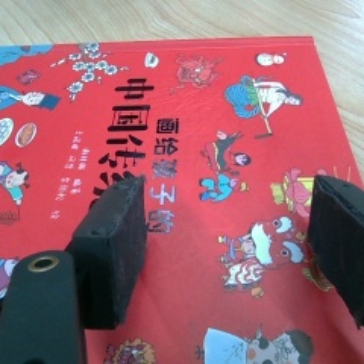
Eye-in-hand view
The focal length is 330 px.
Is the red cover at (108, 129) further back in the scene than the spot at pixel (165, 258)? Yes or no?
Yes.

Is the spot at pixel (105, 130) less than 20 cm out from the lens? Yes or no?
Yes.

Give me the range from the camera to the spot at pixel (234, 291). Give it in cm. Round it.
The depth is 10 cm.

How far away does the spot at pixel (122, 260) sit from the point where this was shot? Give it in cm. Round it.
Close to 7 cm.

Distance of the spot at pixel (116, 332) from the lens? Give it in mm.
The camera is 95 mm from the spot at pixel (116, 332).

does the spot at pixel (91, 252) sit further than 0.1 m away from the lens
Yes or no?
No.

